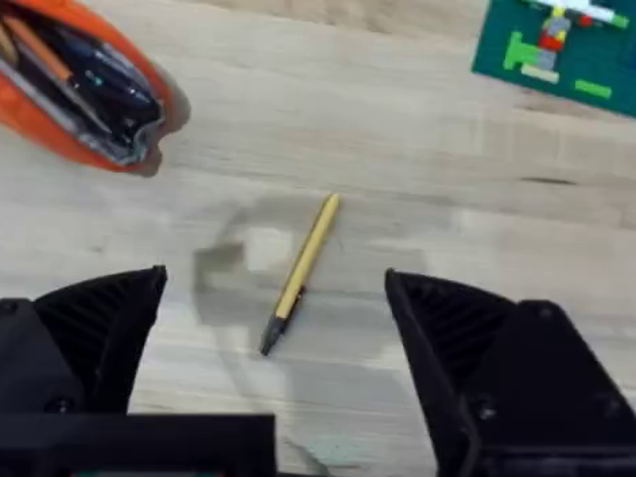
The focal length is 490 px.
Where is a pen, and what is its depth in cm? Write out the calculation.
Location: (294, 289)
Endpoints: (264, 355), (336, 194)
Apparent size = √((336 − 264)² + (355 − 194)²) = 176 px
Actual size ≈ 14.7 cm
Depth = focal length × actual size / apparent size = 490 × 14.7 / 176 = 40.9 cm
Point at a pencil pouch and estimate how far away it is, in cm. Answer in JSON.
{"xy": [30, 54], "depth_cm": 36.4}
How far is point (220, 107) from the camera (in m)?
0.41
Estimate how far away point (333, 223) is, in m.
0.42
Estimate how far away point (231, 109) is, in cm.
41.0
